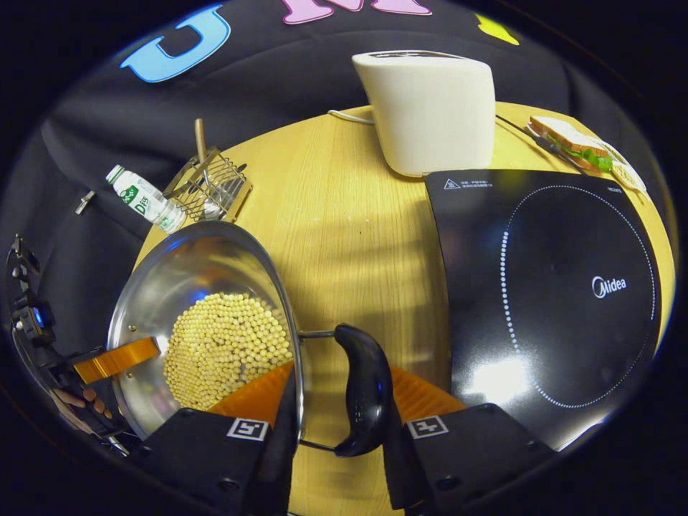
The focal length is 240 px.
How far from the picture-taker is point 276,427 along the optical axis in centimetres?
6.1

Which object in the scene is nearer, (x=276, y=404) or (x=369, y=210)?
(x=276, y=404)

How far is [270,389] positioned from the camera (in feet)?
0.308

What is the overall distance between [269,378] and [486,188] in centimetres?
21.8

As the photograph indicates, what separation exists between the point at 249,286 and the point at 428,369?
17.8 cm

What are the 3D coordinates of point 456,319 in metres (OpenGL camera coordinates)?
(0.066, -0.040, -0.119)

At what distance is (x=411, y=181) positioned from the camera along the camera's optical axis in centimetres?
25.0

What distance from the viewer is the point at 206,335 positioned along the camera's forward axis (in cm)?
19.8

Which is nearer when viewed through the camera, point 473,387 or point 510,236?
point 473,387

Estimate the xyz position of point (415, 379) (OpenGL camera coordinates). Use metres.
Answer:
(0.038, -0.072, -0.101)

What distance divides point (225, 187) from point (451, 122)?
1.027 ft

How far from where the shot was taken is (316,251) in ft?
0.772

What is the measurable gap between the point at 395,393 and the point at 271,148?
49.0cm

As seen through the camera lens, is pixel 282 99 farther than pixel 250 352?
Yes

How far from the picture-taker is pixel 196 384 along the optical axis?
0.544 feet

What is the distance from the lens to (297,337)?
0.105 metres

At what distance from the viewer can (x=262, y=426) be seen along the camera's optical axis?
0.057 metres
